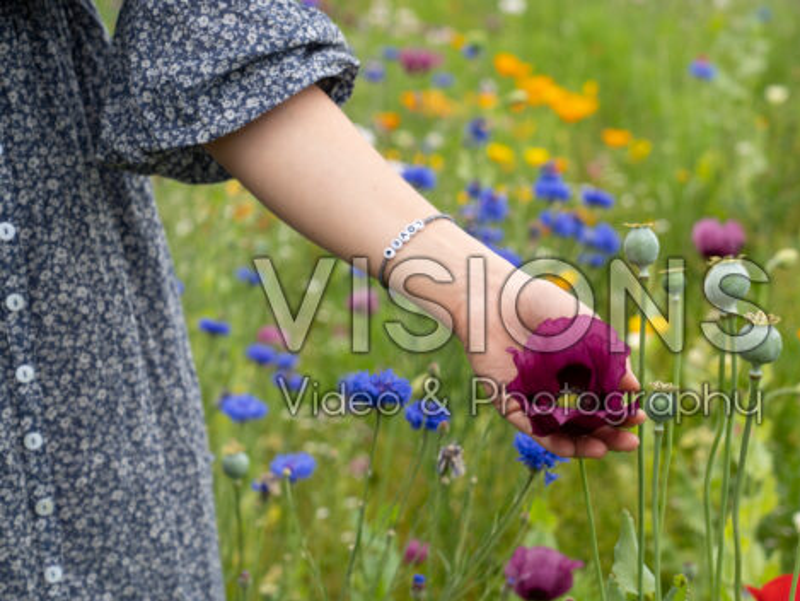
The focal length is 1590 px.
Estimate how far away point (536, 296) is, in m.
1.066
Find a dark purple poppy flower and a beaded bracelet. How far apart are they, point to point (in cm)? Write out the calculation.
Dark purple poppy flower: at (572, 376), depth: about 103.6 cm
Beaded bracelet: at (405, 239), depth: about 107.2 cm
Gap across the image: about 14.4 cm
Depth gap = 107.2 - 103.6 = 3.6 cm
Total distance = sqrt(gap across the image^2 + depth gap^2) = sqrt(14.4^2 + 3.6^2) = 14.8 cm
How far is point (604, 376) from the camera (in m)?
1.026
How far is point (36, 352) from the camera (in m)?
1.137
